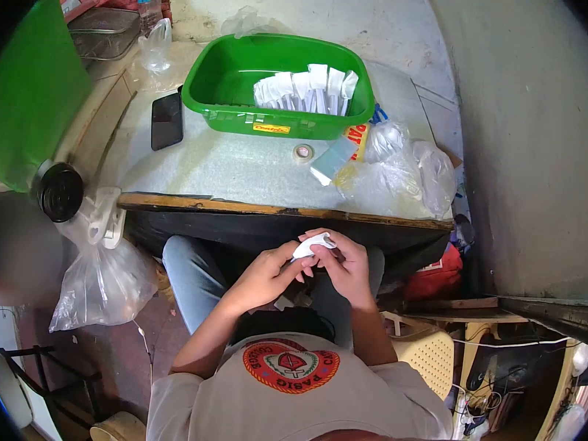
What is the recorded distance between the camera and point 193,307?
0.494 m

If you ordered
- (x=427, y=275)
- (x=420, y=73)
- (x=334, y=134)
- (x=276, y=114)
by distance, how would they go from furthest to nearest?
(x=427, y=275)
(x=420, y=73)
(x=334, y=134)
(x=276, y=114)

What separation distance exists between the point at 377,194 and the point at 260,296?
315 millimetres

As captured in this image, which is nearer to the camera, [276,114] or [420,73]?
[276,114]

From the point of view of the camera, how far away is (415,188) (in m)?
0.446

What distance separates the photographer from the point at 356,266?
31.0cm

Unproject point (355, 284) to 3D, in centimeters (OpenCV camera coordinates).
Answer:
(8.9, 9.2, 31.0)

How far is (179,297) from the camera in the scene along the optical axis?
0.502 metres

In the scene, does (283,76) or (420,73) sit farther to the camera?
(420,73)

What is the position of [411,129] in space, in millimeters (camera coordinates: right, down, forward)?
(350, -274, 570)

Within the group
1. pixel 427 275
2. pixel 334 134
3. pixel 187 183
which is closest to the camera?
pixel 187 183

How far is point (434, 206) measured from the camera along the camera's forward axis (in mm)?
451

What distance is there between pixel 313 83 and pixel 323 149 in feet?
0.500

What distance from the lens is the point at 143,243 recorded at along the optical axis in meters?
0.657

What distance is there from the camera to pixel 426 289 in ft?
3.550

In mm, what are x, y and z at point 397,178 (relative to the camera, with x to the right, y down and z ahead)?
(225, -92, 452)

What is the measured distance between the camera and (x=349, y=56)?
0.441 m

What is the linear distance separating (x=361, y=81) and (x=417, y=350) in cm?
75.6

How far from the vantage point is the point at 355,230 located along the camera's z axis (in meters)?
0.603

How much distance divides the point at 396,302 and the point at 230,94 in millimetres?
1296

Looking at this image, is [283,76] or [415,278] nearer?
[283,76]

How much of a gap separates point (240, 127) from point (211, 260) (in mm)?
362

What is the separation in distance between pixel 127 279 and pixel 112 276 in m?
0.058
